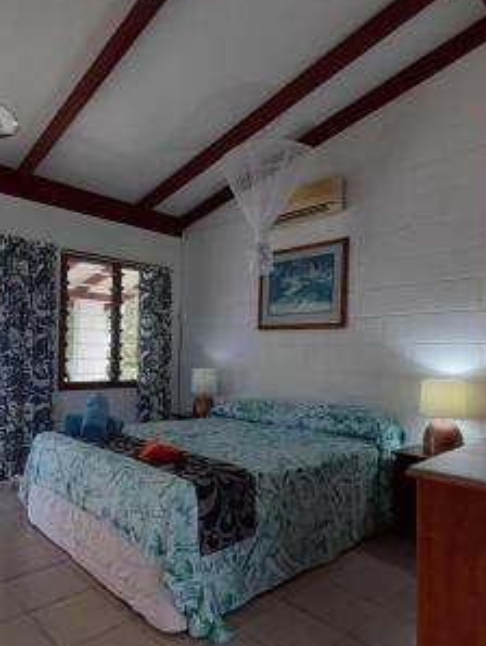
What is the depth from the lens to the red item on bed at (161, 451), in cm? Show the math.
Opposite edges: (141, 448), (182, 460)
Physical size parallel to the image plane: about 23.5 cm
Apparent size = sqrt((182 - 141)^2 + (460 - 448)^2) = 43 px
Focal length: about 460 px
Depth = focal length * physical size / apparent size = 460 * 23.5 / 43 = 251.4 cm
